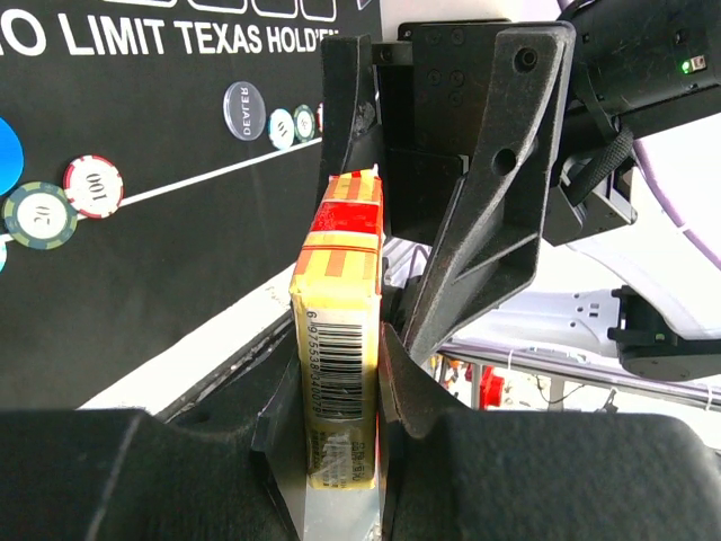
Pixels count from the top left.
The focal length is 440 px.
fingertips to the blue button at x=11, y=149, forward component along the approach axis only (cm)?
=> 12.8 centimetres
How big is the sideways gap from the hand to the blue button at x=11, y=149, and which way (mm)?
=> 188 millimetres to the left
